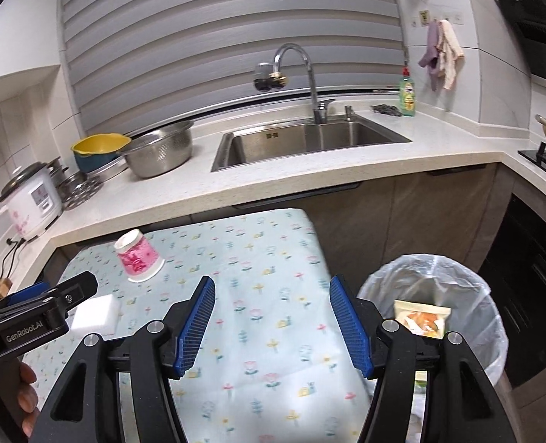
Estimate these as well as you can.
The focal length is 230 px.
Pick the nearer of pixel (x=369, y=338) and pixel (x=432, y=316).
Pixel (x=369, y=338).

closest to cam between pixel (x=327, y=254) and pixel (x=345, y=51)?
Pixel (x=327, y=254).

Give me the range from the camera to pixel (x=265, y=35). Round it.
30 inches.

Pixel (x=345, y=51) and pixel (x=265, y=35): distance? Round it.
14 inches.

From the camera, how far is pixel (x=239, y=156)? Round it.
36 inches.

